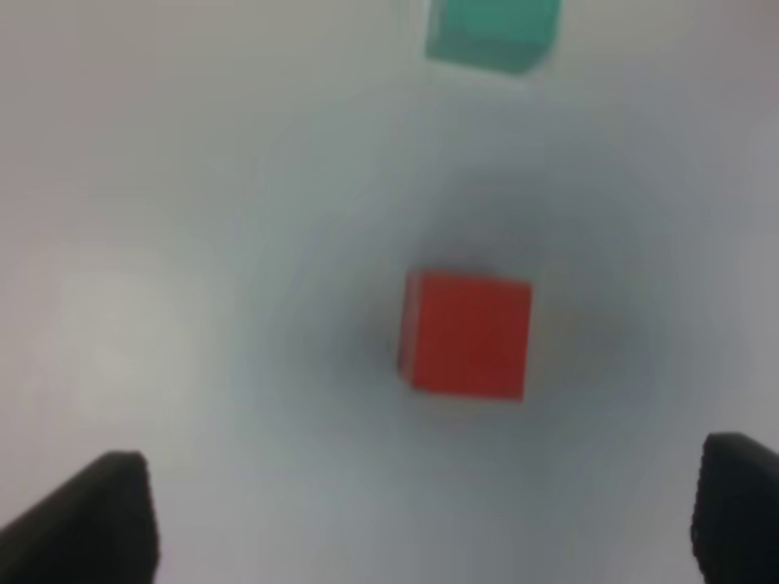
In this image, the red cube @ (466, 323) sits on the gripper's right.
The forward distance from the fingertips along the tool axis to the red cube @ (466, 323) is 12.8cm.
